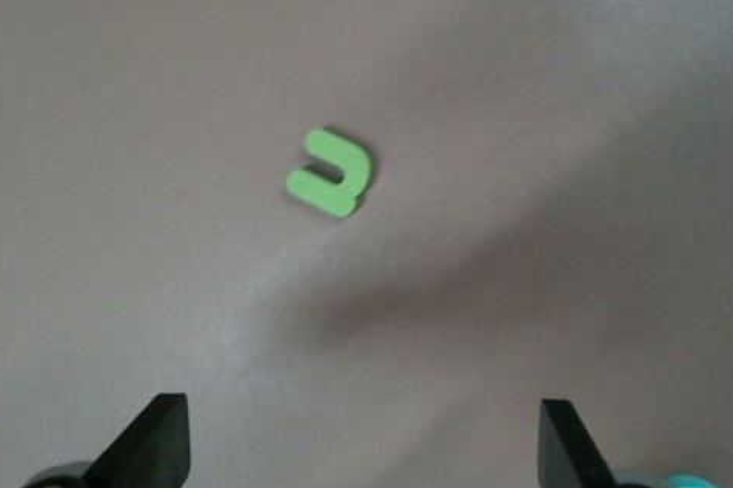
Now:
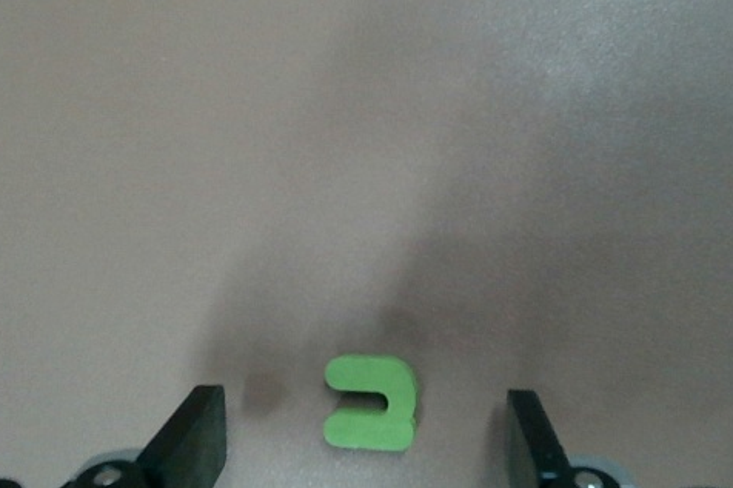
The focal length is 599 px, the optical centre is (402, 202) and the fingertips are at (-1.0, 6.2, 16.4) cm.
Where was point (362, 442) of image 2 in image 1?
[313, 200]
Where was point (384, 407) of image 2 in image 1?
[339, 180]
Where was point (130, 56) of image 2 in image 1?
out of view
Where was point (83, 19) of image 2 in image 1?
out of view
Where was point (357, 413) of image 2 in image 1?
[317, 178]
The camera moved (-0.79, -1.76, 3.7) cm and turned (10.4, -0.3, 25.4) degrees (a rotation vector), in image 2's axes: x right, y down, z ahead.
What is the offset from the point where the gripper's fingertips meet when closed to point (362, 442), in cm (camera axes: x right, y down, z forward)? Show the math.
Same point in image 1: (313, 200)
Lens distortion: small
Corrected for the turn = (313, 200) rotated by (-10.4, 0.3, -25.4) degrees = (346, 345)
Parallax in y = 345 - 442 = -97 px
Pixels from centre = 345 - 202 = 143 px
Depth = (focal length * move down - pixels from centre * move ahead) / parallax = (599 * (-1.76) - 143 * 3.7) / (-97) = (-1054.24 - 529.1) / (-97) = -1583.34 / (-97) = 16.3 cm
Right of the camera = (x - centre x) * depth / focal length = (362 - 402) * 16.3 / 599 = -1.1 cm
Down from the camera = (y - centre y) * depth / focal length = (442 - 202) * 16.3 / 599 = 6.5 cm
From the fingertips = (right, down, depth) - fingertips = (-1.1, 6.5, 16.3) - (-1.0, 6.2, 16.4) = (-0.1, 0.3, -0.1) cm
Between the fingers? yes
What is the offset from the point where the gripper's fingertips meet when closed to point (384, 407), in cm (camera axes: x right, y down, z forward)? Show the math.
Same point in image 1: (339, 180)
Lens distortion: small
Corrected for the turn = (339, 180) rotated by (-10.4, 0.3, -25.4) degrees = (362, 315)
Parallax in y = 315 - 407 = -92 px
Pixels from centre = 315 - 202 = 113 px
Depth = (focal length * move down - pixels from centre * move ahead) / parallax = (599 * (-1.76) - 113 * 3.7) / (-92) = (-1054.24 - 418.1) / (-92) = -1472.34 / (-92) = 16.0 cm
Right of the camera = (x - centre x) * depth / focal length = (384 - 402) * 16.0 / 599 = -0.5 cm
Down from the camera = (y - centre y) * depth / focal length = (407 - 202) * 16.0 / 599 = 5.5 cm
From the fingertips = (right, down, depth) - fingertips = (-0.5, 5.5, 16.0) - (-1.0, 6.2, 16.4) = (0.5, -0.7, -0.4) cm
Between the fingers? yes
